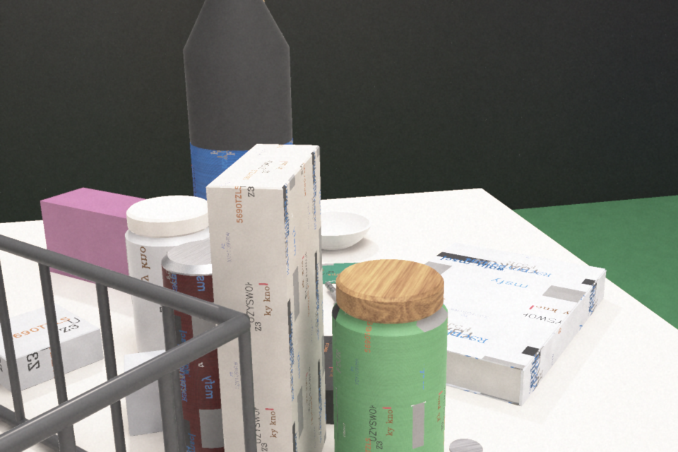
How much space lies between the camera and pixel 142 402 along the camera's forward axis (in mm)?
533

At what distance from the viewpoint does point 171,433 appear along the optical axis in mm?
350

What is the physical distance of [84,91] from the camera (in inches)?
117.15

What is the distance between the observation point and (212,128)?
651mm

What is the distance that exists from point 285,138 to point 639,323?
0.343 metres

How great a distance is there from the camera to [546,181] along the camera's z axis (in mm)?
3531

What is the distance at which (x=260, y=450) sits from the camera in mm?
432

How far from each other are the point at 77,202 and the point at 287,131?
0.255 metres

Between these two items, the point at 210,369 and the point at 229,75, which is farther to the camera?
the point at 229,75

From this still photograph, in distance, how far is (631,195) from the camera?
3.651m

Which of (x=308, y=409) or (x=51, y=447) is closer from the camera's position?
(x=308, y=409)

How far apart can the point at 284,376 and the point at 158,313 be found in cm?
22.6

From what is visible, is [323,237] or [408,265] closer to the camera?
[408,265]

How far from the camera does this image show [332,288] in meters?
0.752

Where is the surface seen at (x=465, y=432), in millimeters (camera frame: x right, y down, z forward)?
(85, 138, 537)

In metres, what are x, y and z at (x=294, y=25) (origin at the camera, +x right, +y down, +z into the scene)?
(-0.169, -0.770, 3.076)

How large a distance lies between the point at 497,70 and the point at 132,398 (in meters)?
2.998
